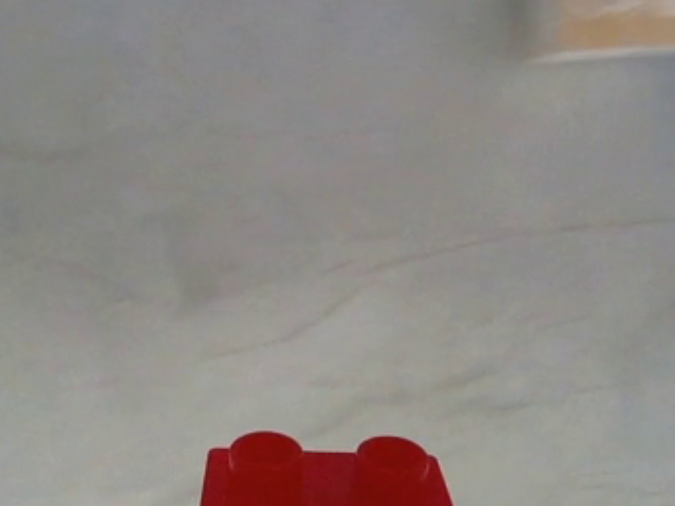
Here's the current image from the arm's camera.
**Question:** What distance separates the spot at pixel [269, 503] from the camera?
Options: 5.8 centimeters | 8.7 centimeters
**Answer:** 8.7 centimeters

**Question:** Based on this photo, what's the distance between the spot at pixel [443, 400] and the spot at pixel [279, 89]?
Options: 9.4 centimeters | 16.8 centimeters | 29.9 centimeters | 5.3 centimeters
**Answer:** 9.4 centimeters

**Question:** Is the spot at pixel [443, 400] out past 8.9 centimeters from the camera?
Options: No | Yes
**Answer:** Yes

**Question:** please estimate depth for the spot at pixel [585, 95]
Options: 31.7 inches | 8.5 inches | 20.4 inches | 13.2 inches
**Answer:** 8.5 inches

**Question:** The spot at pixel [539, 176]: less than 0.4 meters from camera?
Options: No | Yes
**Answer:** Yes

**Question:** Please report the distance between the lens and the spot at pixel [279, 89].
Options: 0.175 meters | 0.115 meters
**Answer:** 0.175 meters

